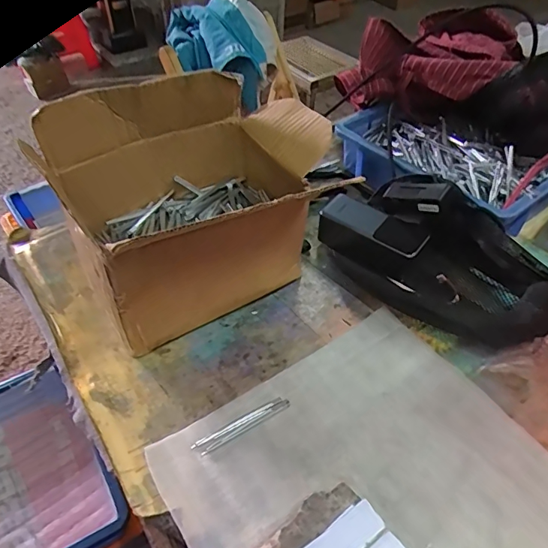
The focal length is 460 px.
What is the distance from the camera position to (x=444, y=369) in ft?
1.552

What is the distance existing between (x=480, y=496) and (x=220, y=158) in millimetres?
450

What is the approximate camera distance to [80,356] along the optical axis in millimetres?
480

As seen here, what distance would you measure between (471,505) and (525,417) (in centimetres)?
10.9

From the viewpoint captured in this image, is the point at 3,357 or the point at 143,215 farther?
the point at 3,357

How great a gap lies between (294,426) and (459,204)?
0.310m

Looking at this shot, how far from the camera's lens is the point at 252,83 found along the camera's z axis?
983 millimetres

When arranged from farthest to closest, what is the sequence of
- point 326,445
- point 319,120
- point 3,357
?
point 3,357
point 319,120
point 326,445

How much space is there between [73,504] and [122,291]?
1.274ft

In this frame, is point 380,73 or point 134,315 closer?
point 134,315

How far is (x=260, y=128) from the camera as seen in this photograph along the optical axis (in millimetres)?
494

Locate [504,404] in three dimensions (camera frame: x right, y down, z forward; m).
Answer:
(0.224, 0.127, 0.450)

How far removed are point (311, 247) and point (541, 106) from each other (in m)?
0.365

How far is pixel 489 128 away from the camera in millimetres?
652

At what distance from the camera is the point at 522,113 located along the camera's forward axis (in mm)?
625

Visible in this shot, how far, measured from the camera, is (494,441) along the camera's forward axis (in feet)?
1.393

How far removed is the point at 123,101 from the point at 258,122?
141 millimetres

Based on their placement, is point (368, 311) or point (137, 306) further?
point (368, 311)

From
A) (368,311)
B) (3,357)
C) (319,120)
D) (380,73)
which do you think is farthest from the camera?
(3,357)

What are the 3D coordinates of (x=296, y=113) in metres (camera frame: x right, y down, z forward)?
(0.024, -0.168, 0.487)

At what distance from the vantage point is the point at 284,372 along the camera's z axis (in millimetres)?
474

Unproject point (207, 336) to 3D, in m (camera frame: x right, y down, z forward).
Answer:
(-0.073, 0.069, 0.509)

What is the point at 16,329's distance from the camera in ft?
3.602
